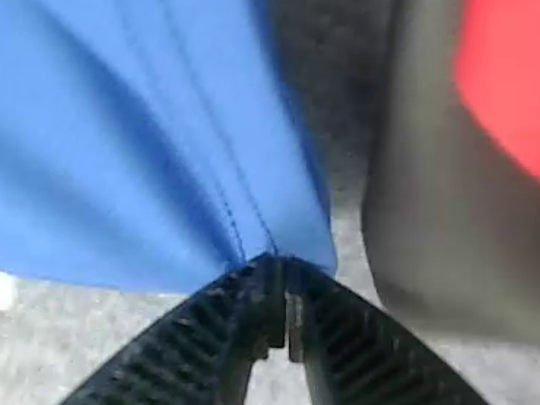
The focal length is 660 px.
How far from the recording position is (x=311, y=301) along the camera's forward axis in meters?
0.118

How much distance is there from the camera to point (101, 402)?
0.309 feet

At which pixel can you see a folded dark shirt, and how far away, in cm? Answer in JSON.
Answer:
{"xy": [447, 214], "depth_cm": 11.0}

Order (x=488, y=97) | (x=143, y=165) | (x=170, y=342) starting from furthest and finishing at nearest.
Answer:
(x=143, y=165), (x=170, y=342), (x=488, y=97)

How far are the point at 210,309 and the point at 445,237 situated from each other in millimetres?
42

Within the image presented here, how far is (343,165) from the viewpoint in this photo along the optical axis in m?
0.137

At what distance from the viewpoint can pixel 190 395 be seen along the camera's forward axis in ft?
0.312

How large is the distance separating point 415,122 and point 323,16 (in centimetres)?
2.7

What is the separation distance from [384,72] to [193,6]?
33 millimetres

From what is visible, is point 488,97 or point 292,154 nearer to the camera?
point 488,97

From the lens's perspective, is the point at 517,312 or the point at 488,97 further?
the point at 517,312

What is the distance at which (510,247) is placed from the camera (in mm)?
110

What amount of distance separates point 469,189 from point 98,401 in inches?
2.55

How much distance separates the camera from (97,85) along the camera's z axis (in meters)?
0.121

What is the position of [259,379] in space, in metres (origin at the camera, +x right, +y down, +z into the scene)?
(-0.003, 0.049, 0.187)

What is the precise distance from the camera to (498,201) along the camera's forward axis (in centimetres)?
10.7

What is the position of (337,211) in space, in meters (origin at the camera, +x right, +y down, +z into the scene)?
(0.015, 0.002, 0.145)

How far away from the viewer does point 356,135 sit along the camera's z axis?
132 mm
